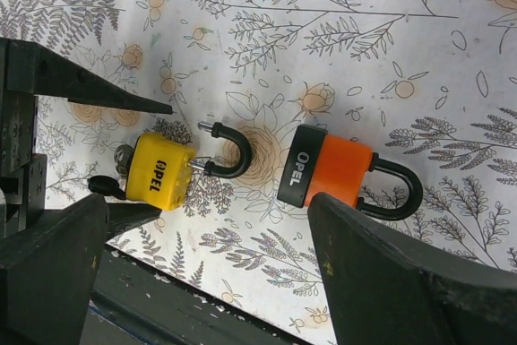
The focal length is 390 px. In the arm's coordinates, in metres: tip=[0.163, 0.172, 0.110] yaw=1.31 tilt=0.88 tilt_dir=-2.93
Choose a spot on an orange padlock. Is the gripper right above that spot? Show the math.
Orange padlock: at (328, 168)
Spot straight below the gripper: (278, 169)
Offset right in the image ≈ 0.027 m
Offset up in the image ≈ 0.002 m
Image right, in the arm's axes = (cos(yaw), sin(yaw)) = (cos(1.31), sin(1.31)) = (0.258, 0.966)
Image up, in the arm's axes = (-sin(yaw), cos(yaw)) = (-0.966, 0.258)
Move = offset right · image right + offset up · image up = 0.027 · (0.258, 0.966) + 0.002 · (-0.966, 0.258) = (0.005, 0.027) m
Goal = tip + move = (0.163, 0.172) + (0.005, 0.027) = (0.168, 0.199) m
Distance to move = √(0.005² + 0.027²) = 0.027 m
Lined up (within 0.02 m)? 0.027 ≥ 0.02, so no
